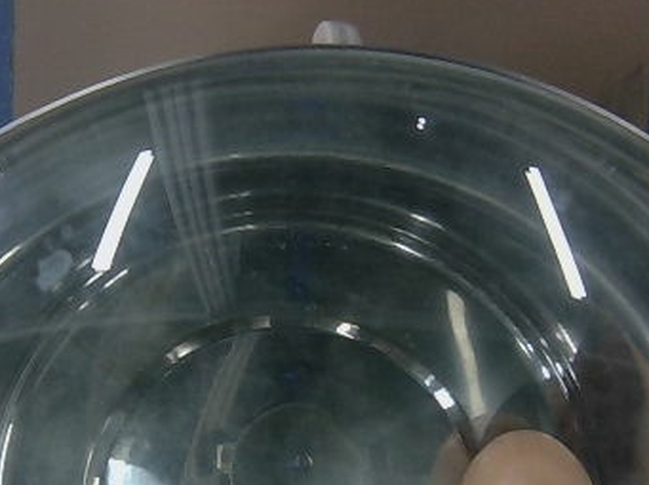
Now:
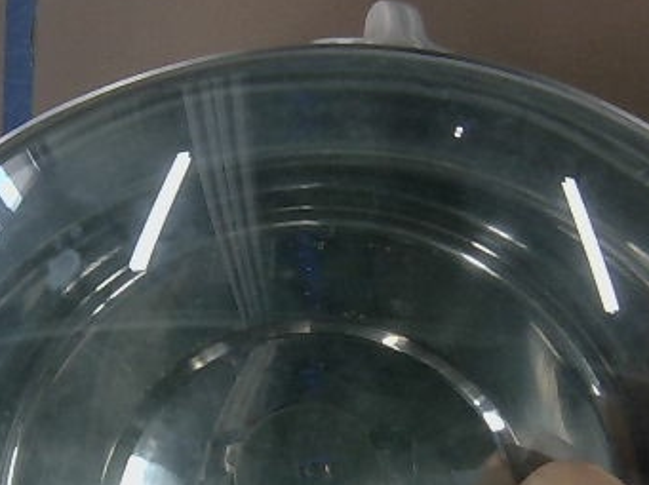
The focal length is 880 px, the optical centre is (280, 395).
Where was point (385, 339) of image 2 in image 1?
[340, 328]
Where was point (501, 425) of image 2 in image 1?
[450, 402]
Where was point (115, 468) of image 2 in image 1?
[100, 456]
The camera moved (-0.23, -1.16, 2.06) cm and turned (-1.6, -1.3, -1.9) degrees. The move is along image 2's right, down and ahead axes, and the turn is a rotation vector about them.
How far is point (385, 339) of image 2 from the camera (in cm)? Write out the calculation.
Match in image 1: (340, 328)
Lens distortion: small
Corrected for the turn = (340, 328) rotated by (1.6, 1.3, 1.9) degrees = (363, 305)
Parallax in y = 305 - 339 = -34 px
Pixels from centre = 305 - 395 = -90 px
Depth = (focal length × move down - pixels from centre × move ahead) / parallax = (880 × (-1.16) - (-90) × 2.06) / (-34) = (-1020.8 - (-185.4)) / (-34) = -835.4 / (-34) = 24.6 cm
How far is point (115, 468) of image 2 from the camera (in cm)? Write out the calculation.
Match in image 1: (100, 456)
Lens distortion: small
Corrected for the turn = (100, 456) rotated by (1.6, 1.3, 1.9) degrees = (119, 426)
Parallax in y = 426 - 468 = -42 px
Pixels from centre = 426 - 395 = 31 px
Depth = (focal length × move down - pixels from centre × move ahead) / parallax = (880 × (-1.16) - 31 × 2.06) / (-42) = (-1020.8 - 63.86) / (-42) = -1084.66 / (-42) = 25.8 cm
